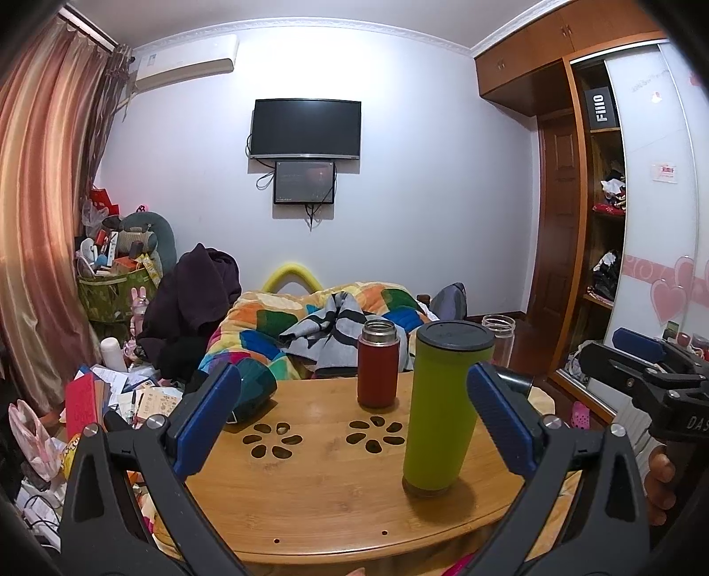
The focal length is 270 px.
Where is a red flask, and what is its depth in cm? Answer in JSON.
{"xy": [378, 368], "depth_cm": 37.3}
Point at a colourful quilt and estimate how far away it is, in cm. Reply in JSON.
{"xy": [274, 321], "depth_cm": 91.9}
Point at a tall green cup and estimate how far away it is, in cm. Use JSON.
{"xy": [443, 407], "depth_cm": 18.8}
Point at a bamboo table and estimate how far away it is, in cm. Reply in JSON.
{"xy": [319, 500], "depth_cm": 21.5}
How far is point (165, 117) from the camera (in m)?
1.377
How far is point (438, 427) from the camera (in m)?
0.194
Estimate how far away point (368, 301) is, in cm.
111.5
